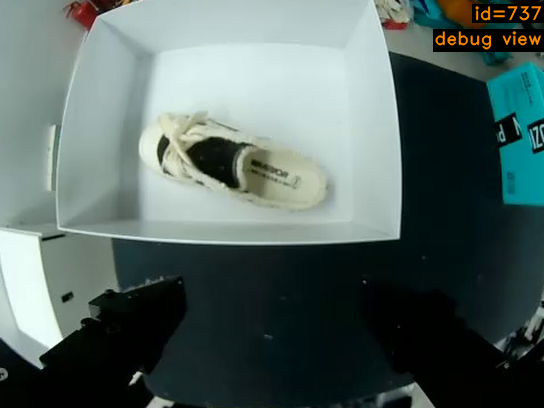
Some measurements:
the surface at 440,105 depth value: 344 millimeters
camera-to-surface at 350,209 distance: 344 millimeters
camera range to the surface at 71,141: 221 millimeters
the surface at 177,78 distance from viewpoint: 332 millimeters
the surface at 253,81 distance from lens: 335 millimeters
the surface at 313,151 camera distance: 341 millimeters
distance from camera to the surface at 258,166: 314 millimeters
